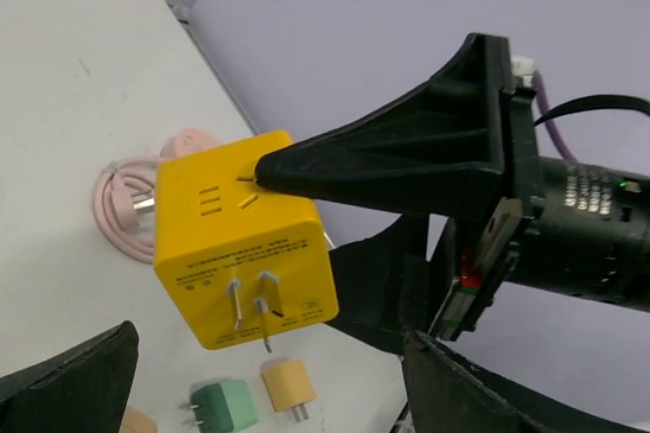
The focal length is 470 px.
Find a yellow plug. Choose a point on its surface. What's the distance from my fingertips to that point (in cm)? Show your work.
Where the fingertips would meet: at (268, 338), depth ~ 14.9 cm
Yellow plug: at (242, 262), depth ~ 16.0 cm
Ahead = object depth - fingertip depth = 16.0 - 14.9 = 1.1 cm
Right of the fingertips ~ -0.9 cm
Down from the fingertips ~ -2.5 cm
Distance = sqrt(ahead**2 + right**2 + down**2) = sqrt(1.1**2 + (-0.9)**2 + (-2.5)**2) = 2.9 cm
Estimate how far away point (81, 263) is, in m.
0.37
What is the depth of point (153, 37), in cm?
62.7
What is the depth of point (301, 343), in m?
0.53
